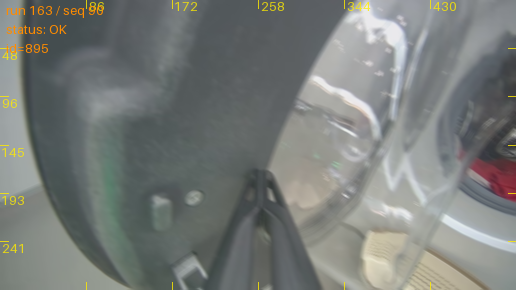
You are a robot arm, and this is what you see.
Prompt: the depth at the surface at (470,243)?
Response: About 15.8 in

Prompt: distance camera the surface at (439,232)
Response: About 16.9 in

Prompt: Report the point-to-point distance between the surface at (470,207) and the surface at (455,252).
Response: About 4.6 in

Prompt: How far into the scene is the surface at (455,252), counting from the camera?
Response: About 16.6 in

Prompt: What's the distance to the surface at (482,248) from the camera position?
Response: About 15.5 in

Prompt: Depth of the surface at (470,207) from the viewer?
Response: About 15.3 in

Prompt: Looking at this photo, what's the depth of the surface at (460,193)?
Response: About 15.4 in

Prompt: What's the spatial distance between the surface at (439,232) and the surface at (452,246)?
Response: About 1.5 in

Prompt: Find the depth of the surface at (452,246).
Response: About 16.6 in

